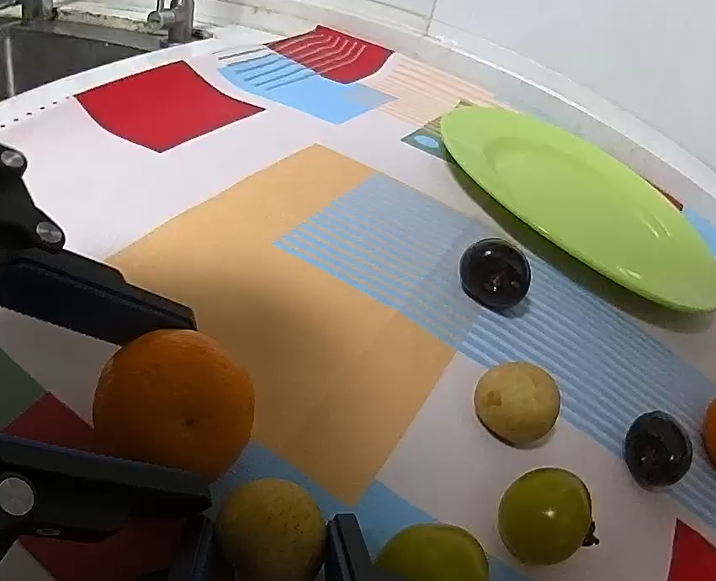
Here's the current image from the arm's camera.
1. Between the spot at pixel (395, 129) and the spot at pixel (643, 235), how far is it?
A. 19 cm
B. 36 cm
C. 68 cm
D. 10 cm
A
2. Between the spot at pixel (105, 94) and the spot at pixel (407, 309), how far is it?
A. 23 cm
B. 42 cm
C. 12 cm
A
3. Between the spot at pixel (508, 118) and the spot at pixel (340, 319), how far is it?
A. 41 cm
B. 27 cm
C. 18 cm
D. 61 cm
B
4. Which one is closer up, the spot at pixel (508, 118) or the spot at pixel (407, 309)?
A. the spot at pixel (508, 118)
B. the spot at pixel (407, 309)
B
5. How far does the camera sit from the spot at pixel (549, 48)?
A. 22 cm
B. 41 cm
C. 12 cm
B
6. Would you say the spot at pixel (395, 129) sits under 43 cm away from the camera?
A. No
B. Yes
B
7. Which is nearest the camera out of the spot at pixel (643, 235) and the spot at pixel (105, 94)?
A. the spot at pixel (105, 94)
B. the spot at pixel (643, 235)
A
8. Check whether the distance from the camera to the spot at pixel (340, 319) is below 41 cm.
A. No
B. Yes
B
